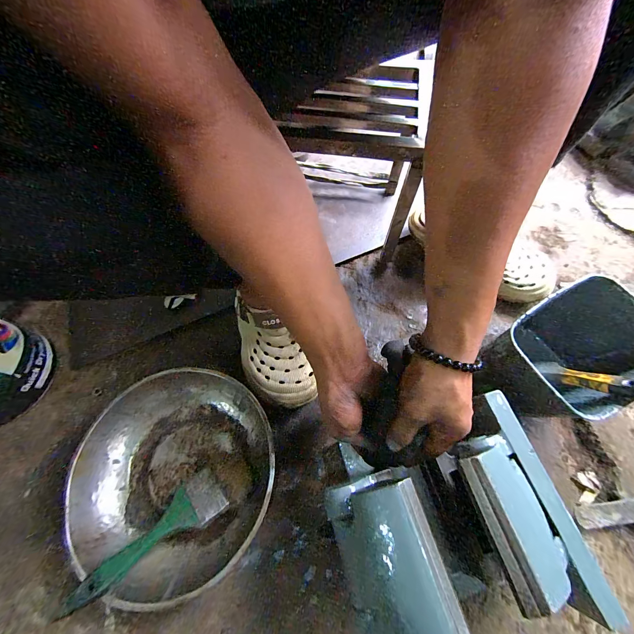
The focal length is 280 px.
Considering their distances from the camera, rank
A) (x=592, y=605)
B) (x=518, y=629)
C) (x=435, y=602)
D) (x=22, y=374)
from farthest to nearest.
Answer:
(x=22, y=374) > (x=518, y=629) > (x=592, y=605) > (x=435, y=602)

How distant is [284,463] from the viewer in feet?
1.327

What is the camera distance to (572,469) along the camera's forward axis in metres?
0.393

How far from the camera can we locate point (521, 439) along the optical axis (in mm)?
285

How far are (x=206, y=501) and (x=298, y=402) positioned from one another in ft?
0.537

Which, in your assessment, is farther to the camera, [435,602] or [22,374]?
[22,374]

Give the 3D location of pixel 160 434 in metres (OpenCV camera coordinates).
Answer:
(-0.236, 0.177, 0.423)

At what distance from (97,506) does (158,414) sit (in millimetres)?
125

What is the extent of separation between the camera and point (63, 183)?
11.09 inches

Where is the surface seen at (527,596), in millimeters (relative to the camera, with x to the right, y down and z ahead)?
(152, 202, 203)

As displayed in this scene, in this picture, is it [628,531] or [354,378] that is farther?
[628,531]

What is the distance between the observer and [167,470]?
40.6 cm

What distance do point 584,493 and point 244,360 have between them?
502mm

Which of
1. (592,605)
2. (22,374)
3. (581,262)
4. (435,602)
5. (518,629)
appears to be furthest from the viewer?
(581,262)

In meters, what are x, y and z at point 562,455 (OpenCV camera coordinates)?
(0.351, 0.198, 0.403)

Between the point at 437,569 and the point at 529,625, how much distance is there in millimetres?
264

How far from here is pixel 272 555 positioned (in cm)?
36.1

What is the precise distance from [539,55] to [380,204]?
0.483 meters

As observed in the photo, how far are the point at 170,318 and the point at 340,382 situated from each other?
365mm

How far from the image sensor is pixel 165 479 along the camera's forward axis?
40.1 centimetres

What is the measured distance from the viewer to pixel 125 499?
0.385m

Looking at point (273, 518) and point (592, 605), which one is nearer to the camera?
point (592, 605)

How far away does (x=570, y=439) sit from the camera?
405 mm
